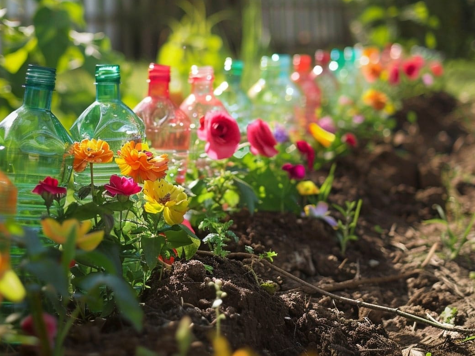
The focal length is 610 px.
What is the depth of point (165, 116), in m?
2.018
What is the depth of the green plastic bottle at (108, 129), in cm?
166.7
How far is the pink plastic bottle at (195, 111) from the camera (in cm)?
226.6
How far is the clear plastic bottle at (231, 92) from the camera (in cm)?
267.0
